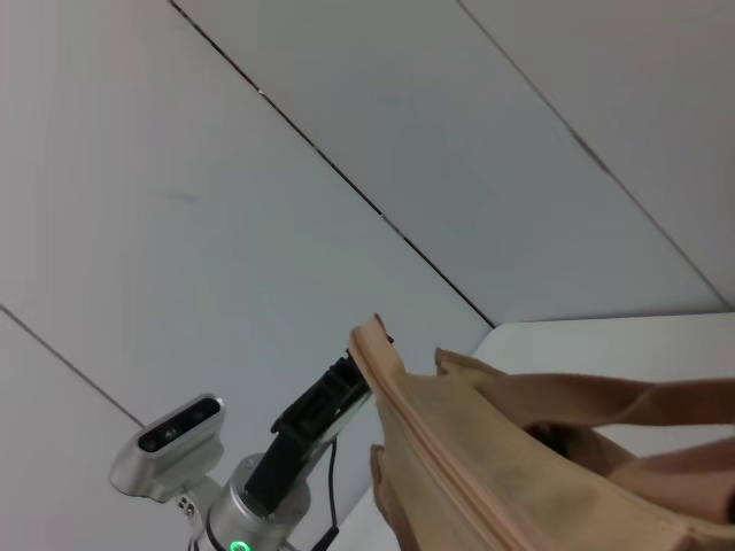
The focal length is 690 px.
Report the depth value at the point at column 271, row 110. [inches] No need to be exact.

36in

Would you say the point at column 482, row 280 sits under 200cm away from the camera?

yes

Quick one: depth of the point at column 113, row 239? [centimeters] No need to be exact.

83cm

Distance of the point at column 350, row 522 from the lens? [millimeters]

871mm

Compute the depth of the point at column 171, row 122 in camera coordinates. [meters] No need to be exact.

0.86m

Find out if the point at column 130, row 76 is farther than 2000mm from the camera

no

